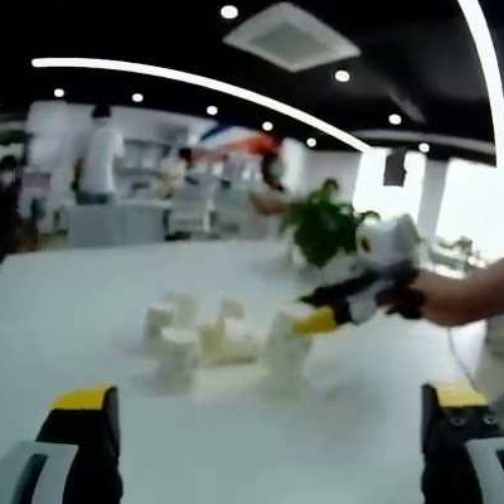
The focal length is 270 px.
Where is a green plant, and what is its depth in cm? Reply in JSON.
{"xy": [324, 223], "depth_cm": 80.0}
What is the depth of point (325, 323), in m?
0.30
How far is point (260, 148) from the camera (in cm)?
564.5
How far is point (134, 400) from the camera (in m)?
0.30
